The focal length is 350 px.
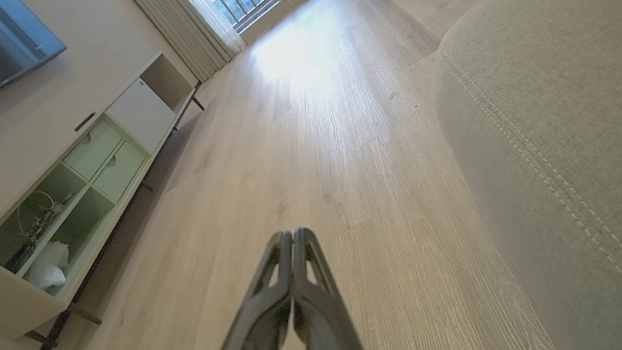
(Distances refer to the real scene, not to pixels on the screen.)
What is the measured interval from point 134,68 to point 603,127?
3022 mm

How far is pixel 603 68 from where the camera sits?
23.1 centimetres

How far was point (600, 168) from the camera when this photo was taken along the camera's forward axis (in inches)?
7.75

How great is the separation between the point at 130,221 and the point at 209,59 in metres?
2.111

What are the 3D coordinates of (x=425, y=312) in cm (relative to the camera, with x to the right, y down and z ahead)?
(18.5, 22.3, 57.5)

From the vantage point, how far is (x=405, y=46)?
4.323 ft

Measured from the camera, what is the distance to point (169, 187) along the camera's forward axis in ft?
6.014

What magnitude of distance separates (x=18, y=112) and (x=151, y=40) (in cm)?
169.3

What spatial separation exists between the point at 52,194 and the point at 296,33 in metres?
1.894

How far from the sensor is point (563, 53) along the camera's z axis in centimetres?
26.6

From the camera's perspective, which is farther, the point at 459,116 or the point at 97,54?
the point at 97,54

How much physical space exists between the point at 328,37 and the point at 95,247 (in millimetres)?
1570

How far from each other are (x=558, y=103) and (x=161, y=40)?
3.611 meters

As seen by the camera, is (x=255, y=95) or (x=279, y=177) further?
(x=255, y=95)

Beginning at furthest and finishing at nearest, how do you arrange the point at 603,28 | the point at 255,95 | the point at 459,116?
the point at 255,95
the point at 459,116
the point at 603,28

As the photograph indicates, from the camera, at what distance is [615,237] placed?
17.7 cm

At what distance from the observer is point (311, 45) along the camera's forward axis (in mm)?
2094

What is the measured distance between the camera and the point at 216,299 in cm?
92.9

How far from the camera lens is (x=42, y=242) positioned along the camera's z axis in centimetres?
119.4

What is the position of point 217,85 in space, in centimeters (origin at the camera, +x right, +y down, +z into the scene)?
(-80.2, -76.7, 298.1)

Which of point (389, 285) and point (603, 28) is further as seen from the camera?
point (389, 285)

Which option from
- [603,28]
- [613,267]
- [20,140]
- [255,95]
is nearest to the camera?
[613,267]

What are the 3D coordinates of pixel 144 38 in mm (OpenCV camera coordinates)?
(-1464, -1201, 3007)
